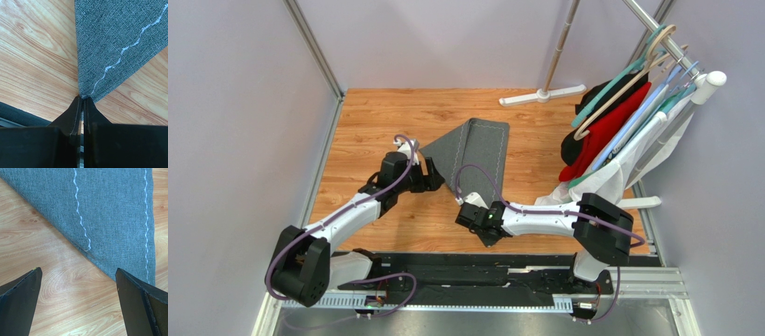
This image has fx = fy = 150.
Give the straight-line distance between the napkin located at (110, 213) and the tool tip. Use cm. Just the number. 15.2
